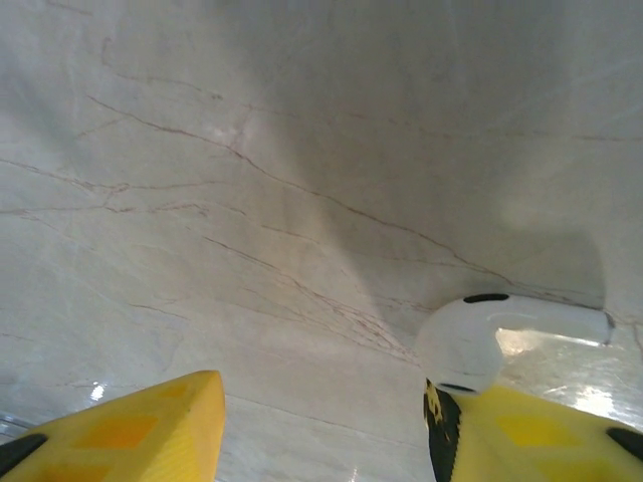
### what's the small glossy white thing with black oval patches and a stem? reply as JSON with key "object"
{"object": "wireless earbud"}

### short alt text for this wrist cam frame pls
Gripper over a veined stone-look surface

### The loose bud seen at (464,339) and the surface at (466,391): distance in cm? Leave out the unit.
1.0

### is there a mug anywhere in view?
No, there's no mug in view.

### Which has the larger depth value, the surface at (141,54) or the surface at (137,303)?
surface at (137,303)

### How far back from the lens is the surface at (466,391) in cm? Leave out the unit.
7.6

